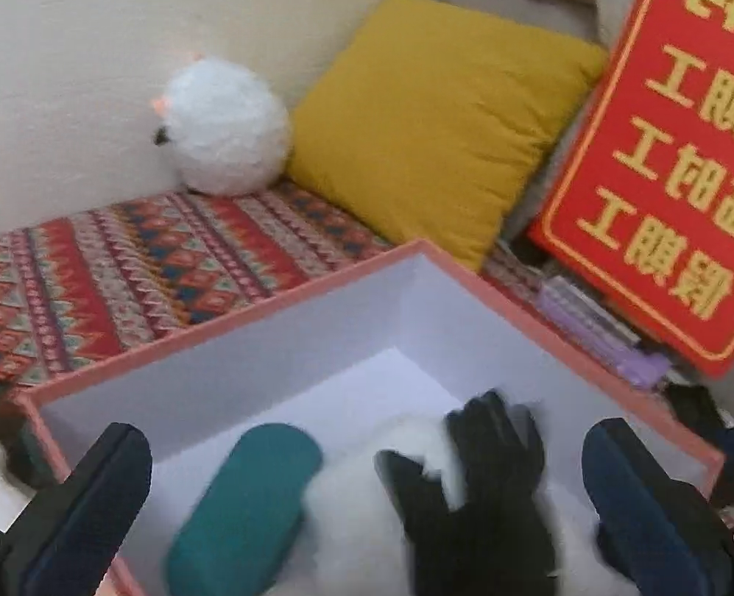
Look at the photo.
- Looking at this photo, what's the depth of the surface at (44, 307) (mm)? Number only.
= 448
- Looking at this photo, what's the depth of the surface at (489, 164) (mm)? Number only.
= 637
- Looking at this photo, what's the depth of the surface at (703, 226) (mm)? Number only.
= 473
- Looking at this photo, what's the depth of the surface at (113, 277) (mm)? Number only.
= 508
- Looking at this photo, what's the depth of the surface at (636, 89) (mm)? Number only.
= 494
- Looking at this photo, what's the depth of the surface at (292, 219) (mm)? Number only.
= 679
